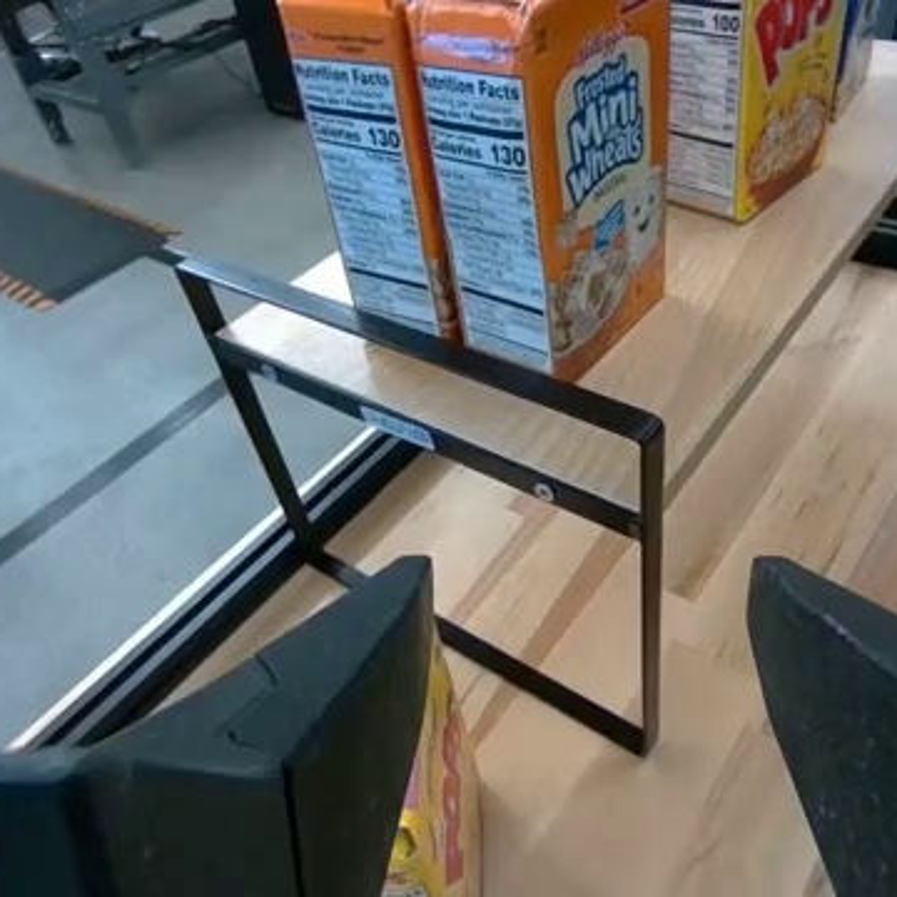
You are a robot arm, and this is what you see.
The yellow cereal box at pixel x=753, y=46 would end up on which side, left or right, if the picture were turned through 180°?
left
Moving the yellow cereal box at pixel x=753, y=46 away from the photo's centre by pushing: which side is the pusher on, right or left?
left
